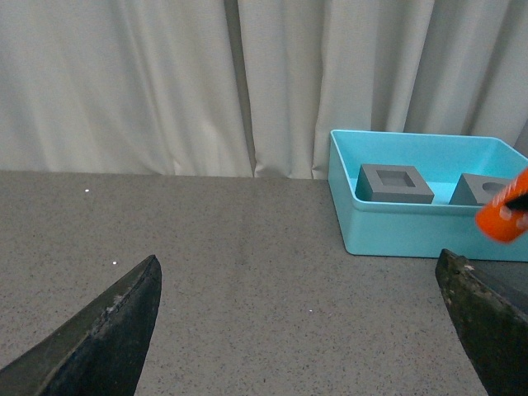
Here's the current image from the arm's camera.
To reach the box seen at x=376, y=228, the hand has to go right.
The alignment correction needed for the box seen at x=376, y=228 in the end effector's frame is 0.15 m to the right and 0.19 m down.
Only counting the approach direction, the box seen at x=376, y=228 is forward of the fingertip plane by 0.29 m.
